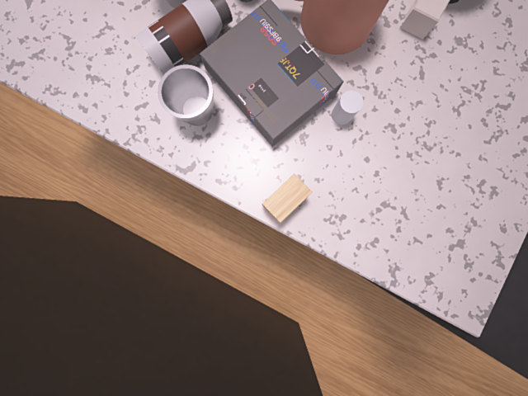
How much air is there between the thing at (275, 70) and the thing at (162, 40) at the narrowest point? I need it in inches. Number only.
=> 0.3
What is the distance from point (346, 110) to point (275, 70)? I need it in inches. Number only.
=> 3.4
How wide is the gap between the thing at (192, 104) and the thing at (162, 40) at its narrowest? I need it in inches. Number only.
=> 0.8
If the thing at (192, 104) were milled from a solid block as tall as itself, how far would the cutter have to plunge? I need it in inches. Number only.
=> 1.7
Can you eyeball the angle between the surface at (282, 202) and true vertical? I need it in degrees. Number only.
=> 90
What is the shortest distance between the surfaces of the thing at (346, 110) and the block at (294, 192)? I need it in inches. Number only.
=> 3.3
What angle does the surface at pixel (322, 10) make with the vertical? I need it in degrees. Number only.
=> 0
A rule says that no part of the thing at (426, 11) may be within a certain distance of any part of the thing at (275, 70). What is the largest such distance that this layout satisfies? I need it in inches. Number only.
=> 4.3
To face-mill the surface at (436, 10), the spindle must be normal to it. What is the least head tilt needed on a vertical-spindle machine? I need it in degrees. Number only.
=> 0
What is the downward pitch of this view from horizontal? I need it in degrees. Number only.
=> 86
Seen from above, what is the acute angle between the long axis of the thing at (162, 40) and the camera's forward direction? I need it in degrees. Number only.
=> 52
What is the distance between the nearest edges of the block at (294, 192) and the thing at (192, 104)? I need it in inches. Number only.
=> 4.1
